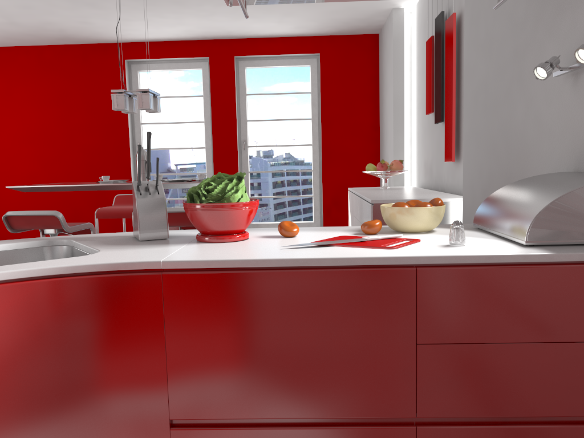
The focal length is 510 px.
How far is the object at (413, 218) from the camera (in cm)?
161.4
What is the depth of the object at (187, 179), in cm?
442.4
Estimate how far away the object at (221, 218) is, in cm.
153.0
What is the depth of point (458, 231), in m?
1.291
